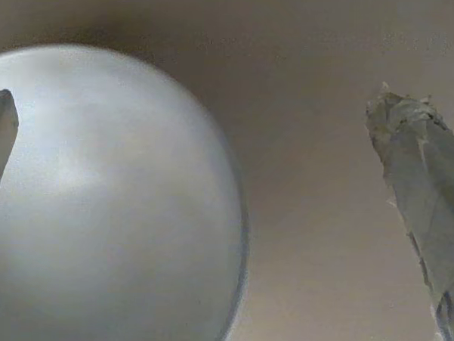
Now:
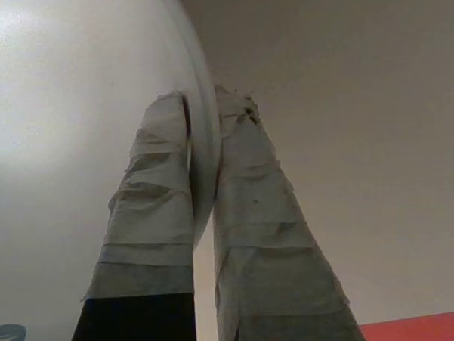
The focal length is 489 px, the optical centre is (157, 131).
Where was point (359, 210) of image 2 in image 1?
[374, 264]
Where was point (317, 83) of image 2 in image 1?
[334, 157]
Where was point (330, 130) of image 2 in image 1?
[346, 196]
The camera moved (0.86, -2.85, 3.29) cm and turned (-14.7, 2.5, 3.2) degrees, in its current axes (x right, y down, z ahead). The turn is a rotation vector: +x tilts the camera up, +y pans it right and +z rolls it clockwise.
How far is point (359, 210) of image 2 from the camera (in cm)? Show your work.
Match in image 1: (374, 264)
Lens distortion: small
Corrected for the turn = (374, 264) rotated by (14.7, -2.5, -3.2) degrees = (346, 123)
Parallax in y = 123 − 210 = -87 px
Pixels from centre = 123 − 131 = -8 px
Depth = (focal length × move down − pixels from centre × move ahead) ÷ parallax = (489 × (-2.85) − (-8) × 3.29) ÷ (-87) = (-1393.65 − (-26.32)) ÷ (-87) = -1367.33 ÷ (-87) = 15.7 cm
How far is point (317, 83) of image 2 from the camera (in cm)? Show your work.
Match in image 1: (334, 157)
Lens distortion: small
Corrected for the turn = (334, 157) rotated by (14.7, -2.5, -3.2) degrees = (311, 21)
Parallax in y = 21 − 83 = -62 px
Pixels from centre = 21 − 131 = -110 px
Depth = (focal length × move down − pixels from centre × move ahead) ÷ parallax = (489 × (-2.85) − (-110) × 3.29) ÷ (-62) = (-1393.65 − (-361.9)) ÷ (-62) = -1031.75 ÷ (-62) = 16.6 cm
